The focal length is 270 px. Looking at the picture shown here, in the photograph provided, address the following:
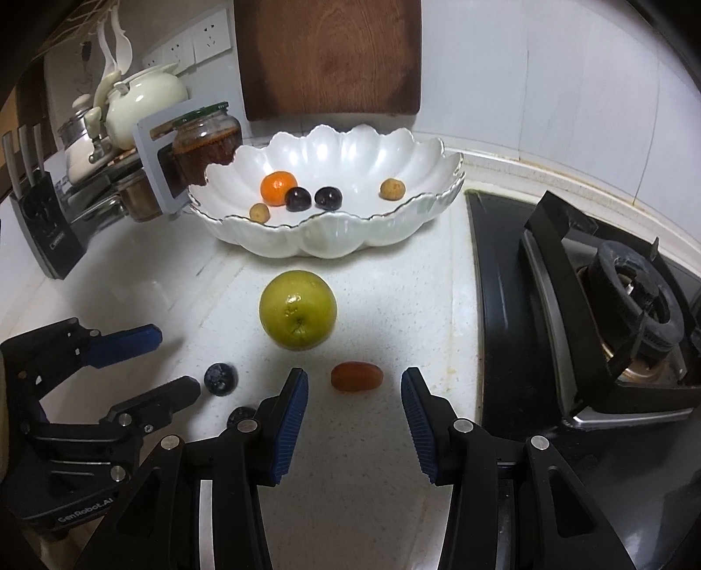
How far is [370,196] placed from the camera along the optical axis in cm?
29.7

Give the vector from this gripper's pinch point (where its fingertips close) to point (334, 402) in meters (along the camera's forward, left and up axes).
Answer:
(0.020, 0.013, -0.022)

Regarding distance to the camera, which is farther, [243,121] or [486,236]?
[243,121]

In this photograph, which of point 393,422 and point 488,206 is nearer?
point 393,422

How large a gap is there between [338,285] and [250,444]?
15.6cm

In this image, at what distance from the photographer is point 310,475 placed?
12.0 centimetres

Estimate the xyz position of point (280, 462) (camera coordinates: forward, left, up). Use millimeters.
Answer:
(69, 23, -49)

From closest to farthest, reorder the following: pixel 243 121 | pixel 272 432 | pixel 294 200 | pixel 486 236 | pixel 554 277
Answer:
1. pixel 272 432
2. pixel 554 277
3. pixel 486 236
4. pixel 294 200
5. pixel 243 121

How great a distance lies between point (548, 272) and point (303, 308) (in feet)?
0.597

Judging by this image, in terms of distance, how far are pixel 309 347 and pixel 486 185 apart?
1.111 ft

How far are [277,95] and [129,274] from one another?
322mm

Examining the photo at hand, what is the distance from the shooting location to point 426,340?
17.3cm

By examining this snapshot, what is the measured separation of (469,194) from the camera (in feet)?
1.009

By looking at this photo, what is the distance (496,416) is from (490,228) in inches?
7.87

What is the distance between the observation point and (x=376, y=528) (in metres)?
0.099

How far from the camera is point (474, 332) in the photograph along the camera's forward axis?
0.174 meters

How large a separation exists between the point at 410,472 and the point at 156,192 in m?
0.425

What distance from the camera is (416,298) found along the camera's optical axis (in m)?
0.199

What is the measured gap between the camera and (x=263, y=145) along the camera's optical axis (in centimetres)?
39.9

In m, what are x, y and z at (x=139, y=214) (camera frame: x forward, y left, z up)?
(0.342, 0.373, 0.151)

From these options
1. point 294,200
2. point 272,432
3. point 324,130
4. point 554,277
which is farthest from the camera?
point 324,130

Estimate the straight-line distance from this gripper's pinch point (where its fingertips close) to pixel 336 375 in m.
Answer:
0.025

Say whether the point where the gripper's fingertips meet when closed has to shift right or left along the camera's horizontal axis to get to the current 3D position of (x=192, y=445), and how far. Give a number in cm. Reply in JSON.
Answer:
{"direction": "left", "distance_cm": 5.4}

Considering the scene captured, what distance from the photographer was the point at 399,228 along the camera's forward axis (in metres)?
0.187

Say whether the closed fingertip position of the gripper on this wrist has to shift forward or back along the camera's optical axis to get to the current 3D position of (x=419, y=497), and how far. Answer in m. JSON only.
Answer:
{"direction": "back", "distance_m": 0.021}

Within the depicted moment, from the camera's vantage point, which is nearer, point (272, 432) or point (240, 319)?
point (272, 432)

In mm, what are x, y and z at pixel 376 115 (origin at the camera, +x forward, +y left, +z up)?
(323, -31, 269)
